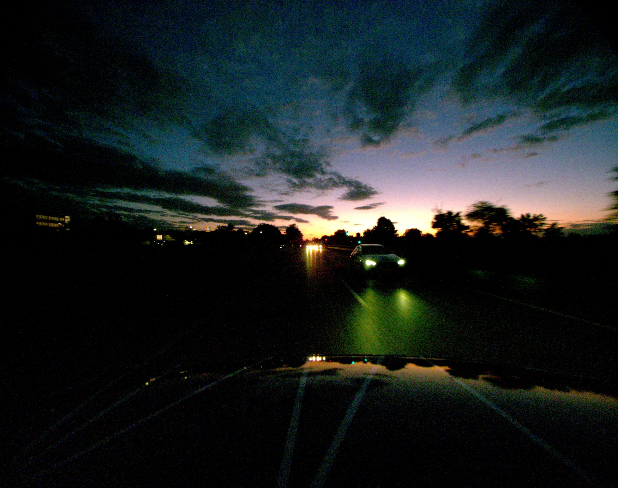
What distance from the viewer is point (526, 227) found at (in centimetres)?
7502

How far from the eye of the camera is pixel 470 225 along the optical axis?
103 ft

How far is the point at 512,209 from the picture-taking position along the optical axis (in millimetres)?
24332

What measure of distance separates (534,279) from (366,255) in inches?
274

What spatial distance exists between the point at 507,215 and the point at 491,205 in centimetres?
299

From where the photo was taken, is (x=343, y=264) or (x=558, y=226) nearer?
(x=343, y=264)

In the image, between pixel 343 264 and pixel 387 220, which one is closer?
pixel 343 264

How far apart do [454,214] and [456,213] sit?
64 centimetres

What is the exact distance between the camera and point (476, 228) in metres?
28.9

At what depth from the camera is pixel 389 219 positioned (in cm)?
7957

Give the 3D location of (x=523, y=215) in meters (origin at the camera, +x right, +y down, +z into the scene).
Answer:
(75.81, -10.99, 76.95)

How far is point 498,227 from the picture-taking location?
25.5 meters

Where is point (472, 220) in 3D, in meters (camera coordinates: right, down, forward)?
(20.42, -3.31, 27.31)

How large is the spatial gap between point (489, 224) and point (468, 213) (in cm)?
267

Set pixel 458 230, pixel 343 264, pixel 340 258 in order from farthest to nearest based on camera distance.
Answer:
pixel 458 230, pixel 340 258, pixel 343 264

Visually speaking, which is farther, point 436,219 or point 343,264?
point 436,219

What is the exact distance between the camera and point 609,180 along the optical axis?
14.3 m

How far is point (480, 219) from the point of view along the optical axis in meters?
26.1

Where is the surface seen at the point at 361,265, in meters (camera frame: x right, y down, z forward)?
(2.59, 0.98, 11.01)

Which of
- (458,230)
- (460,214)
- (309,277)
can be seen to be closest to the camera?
(309,277)

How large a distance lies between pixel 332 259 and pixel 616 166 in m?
20.4

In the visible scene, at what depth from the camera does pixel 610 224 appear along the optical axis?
15.4m

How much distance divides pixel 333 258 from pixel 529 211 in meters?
93.0
